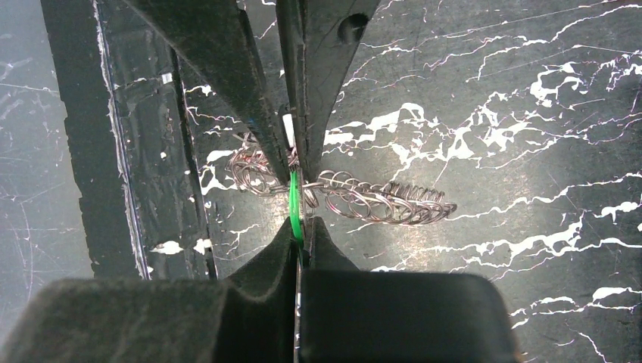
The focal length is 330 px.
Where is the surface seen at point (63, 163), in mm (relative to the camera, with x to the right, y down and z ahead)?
(-258, -21, 325)

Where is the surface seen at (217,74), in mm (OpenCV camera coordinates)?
(-27, -29, 85)

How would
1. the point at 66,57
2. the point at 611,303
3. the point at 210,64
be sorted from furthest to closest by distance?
the point at 66,57 → the point at 611,303 → the point at 210,64

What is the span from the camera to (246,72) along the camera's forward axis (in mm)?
88

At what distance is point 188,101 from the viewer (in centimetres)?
31.0

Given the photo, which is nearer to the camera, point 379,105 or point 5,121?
point 379,105

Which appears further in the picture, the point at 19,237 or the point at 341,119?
the point at 19,237

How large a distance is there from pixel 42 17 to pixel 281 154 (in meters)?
0.367

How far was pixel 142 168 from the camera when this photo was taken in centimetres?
31.9

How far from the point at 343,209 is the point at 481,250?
0.416 feet

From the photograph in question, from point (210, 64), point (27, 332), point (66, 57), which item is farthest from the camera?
point (66, 57)

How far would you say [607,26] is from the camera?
0.274 m

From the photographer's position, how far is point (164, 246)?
12.53 inches

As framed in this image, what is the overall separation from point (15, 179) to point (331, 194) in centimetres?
32.3

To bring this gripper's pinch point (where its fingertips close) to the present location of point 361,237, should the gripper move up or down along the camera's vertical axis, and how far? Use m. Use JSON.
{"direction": "down", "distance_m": 0.030}

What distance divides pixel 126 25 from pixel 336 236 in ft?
0.951

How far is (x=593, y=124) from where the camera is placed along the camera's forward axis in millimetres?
276

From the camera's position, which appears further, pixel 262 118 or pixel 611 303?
pixel 611 303

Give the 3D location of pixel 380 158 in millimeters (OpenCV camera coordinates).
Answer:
(53, -24, 294)

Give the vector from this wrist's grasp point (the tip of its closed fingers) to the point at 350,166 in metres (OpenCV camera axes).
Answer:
(0.034, -0.034, 0.148)

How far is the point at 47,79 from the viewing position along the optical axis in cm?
32.6

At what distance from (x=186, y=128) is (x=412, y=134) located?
0.214 m

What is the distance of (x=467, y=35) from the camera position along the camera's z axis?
28.5 cm

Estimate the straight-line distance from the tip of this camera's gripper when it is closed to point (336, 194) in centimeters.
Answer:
15.2

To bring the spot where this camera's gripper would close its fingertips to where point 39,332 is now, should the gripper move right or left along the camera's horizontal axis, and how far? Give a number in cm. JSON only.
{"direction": "left", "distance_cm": 1.8}

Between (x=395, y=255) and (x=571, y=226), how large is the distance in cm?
15.2

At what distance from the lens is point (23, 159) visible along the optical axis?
0.330 metres
